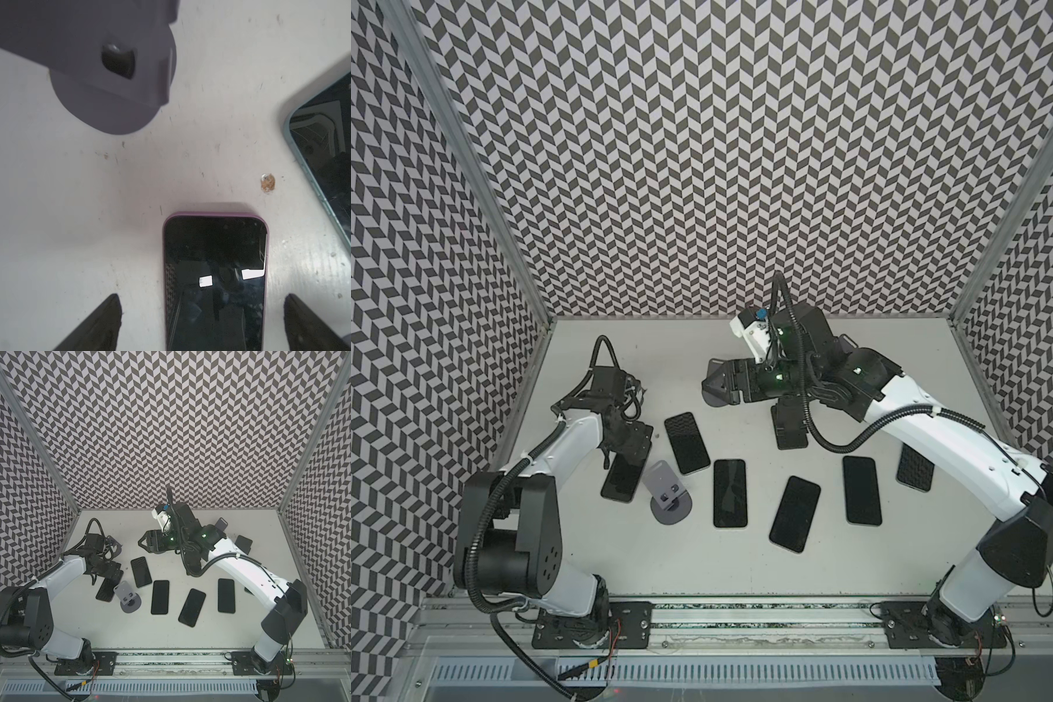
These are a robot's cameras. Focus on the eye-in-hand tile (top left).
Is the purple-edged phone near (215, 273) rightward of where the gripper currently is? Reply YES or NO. YES
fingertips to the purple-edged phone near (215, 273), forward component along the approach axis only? 4.0 cm
